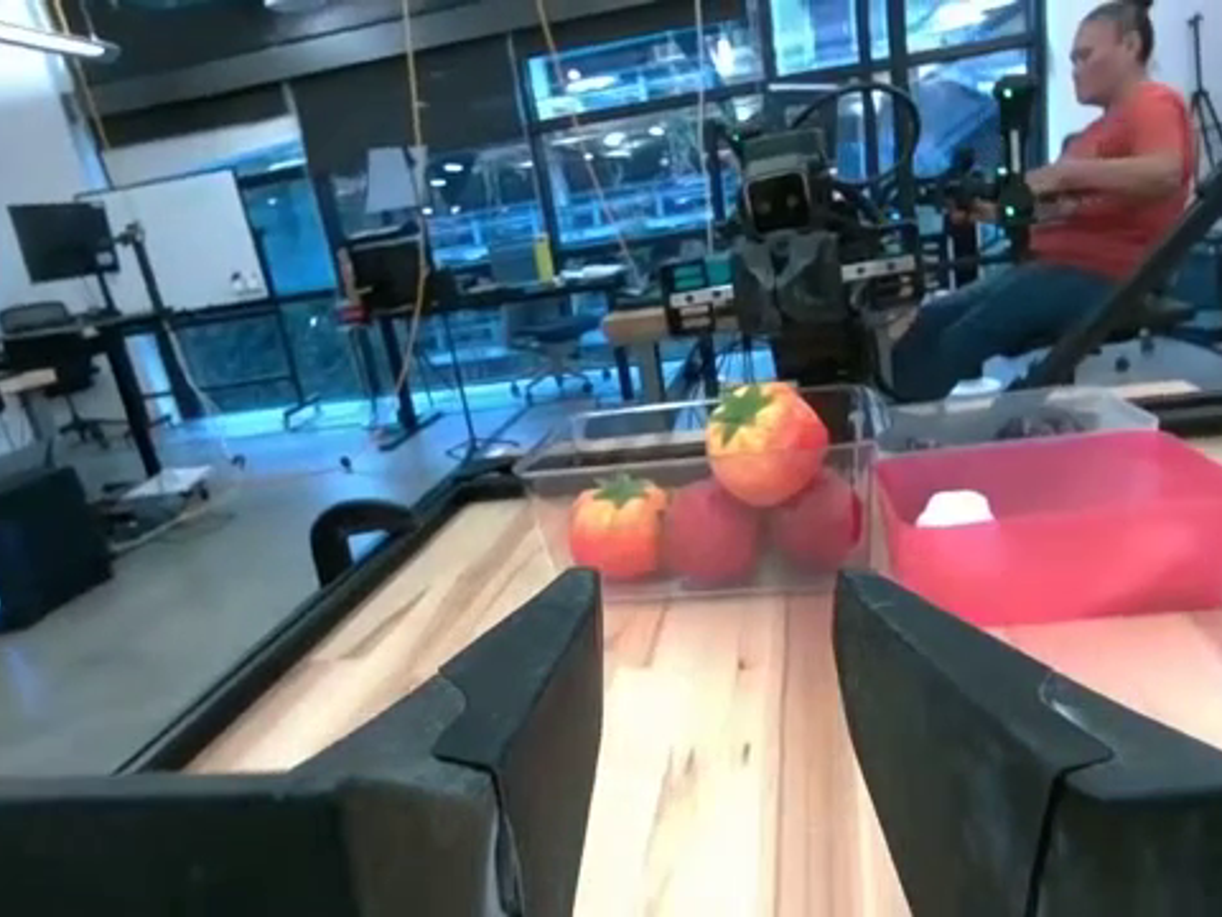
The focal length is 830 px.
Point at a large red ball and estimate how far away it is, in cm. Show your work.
Location: (711, 523)
Opposite edges: (665, 533), (759, 533)
Apparent span = 759 - 665 = 94 px
True span ~ 6.0 cm
Distance = focal length * true span / apparent span = 830 * 6.0 / 94 = 53.0 cm
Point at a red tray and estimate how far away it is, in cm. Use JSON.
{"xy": [1111, 538], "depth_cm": 43.1}
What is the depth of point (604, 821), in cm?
36.0
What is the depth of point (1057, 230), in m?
2.131
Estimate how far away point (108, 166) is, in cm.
466.8
